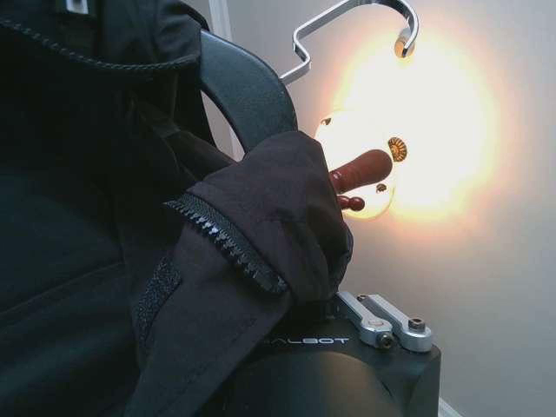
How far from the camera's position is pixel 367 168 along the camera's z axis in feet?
2.669
